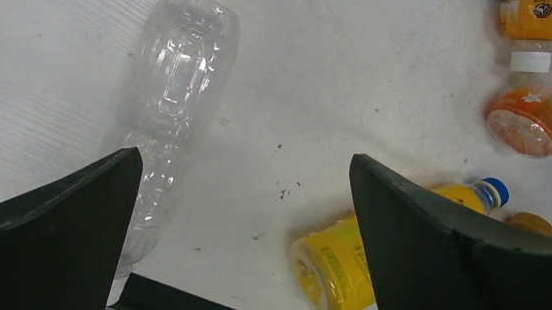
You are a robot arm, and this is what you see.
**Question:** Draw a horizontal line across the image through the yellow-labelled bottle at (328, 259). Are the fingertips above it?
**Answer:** Yes.

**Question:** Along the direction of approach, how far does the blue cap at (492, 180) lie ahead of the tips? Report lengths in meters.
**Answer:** 0.113 m.

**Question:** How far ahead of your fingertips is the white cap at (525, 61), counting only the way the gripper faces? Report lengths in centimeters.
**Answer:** 18.3 cm.

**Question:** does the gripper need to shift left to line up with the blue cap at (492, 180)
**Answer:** No.

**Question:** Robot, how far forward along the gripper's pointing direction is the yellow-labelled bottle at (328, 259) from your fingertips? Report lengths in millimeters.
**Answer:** 20 mm.

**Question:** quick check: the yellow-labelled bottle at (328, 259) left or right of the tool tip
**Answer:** Right.

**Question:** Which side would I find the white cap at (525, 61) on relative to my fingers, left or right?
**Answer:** Right.

